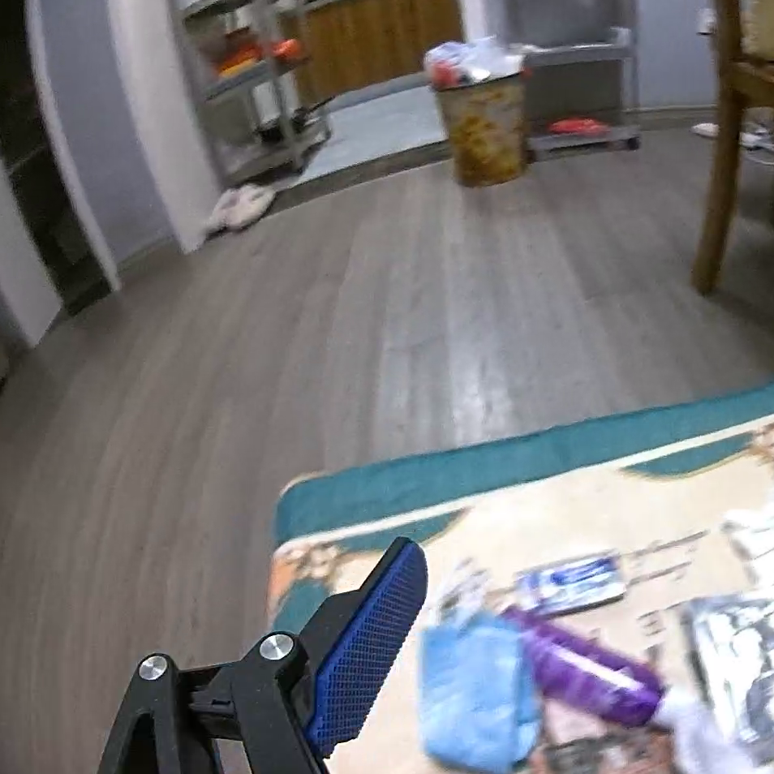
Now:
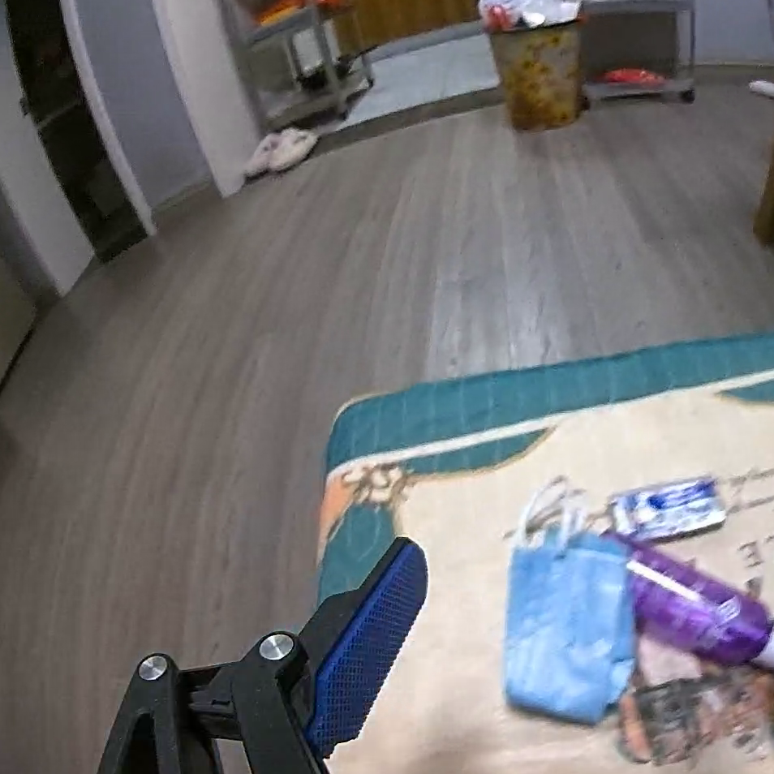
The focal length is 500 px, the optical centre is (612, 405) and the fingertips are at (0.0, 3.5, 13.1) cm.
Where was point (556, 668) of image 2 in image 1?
[466, 730]
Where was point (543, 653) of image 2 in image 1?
[454, 716]
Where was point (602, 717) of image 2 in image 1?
[512, 772]
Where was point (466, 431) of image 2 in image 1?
[392, 512]
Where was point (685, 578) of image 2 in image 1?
[582, 648]
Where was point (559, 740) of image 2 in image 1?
out of view
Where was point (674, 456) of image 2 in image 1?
[577, 533]
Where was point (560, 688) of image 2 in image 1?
[471, 747]
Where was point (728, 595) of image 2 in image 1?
[621, 663]
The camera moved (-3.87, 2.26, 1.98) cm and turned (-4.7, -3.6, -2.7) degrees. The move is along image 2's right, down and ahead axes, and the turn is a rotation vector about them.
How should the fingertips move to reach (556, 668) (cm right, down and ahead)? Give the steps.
In image 1: (466, 730)
Lens distortion: too large to triangulate
Depth ~ 18.0 cm
Right of the camera ~ -2.2 cm
Down from the camera ~ 10.6 cm
Offset = (right, down, depth) - fingertips = (-2.2, 10.6, 18.0) - (0.0, 3.5, 13.1) = (-2.2, 7.1, 4.9) cm
Is that point where the fingertips would close? no
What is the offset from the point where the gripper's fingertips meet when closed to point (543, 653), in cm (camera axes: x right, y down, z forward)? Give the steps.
In image 1: (454, 716)
Lens distortion: too large to triangulate
Depth ~ 18.2 cm
Right of the camera ~ -2.8 cm
Down from the camera ~ 10.0 cm
Offset = (right, down, depth) - fingertips = (-2.8, 10.0, 18.2) - (0.0, 3.5, 13.1) = (-2.8, 6.5, 5.1) cm
Is that point where the fingertips would close? no
